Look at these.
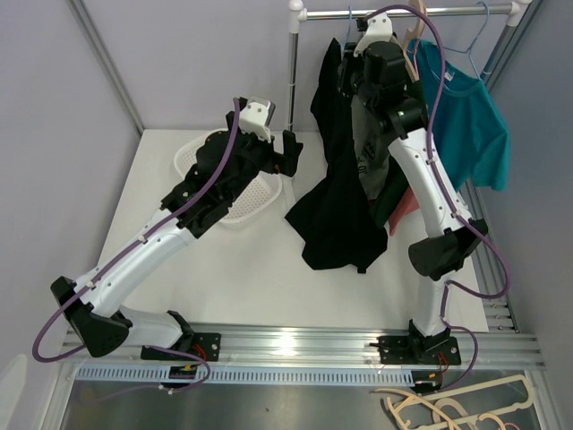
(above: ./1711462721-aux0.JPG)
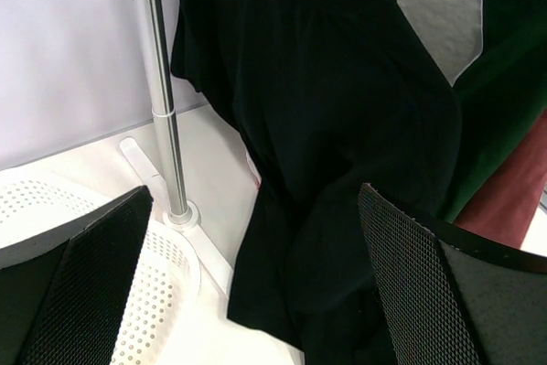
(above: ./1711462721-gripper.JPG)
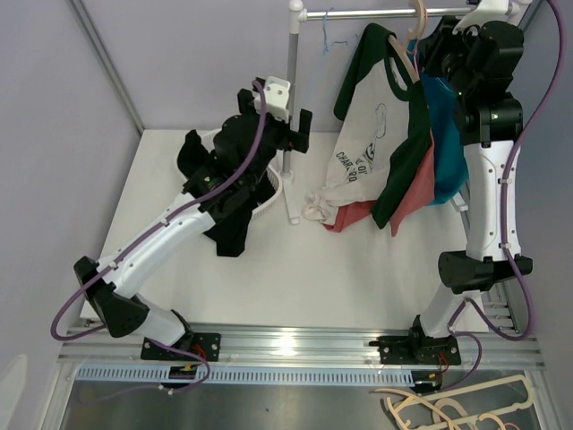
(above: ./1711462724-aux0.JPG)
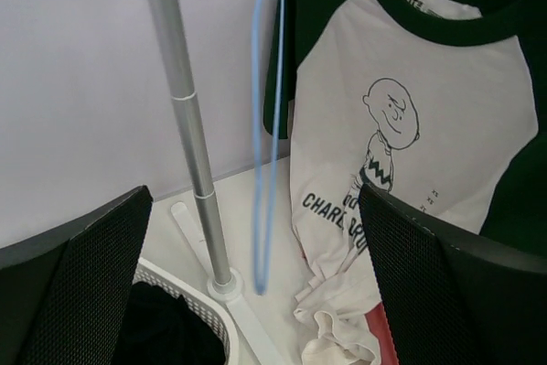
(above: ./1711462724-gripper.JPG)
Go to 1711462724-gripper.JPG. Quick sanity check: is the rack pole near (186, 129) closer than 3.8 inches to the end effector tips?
nope
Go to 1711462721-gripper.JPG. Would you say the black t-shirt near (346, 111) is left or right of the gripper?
right
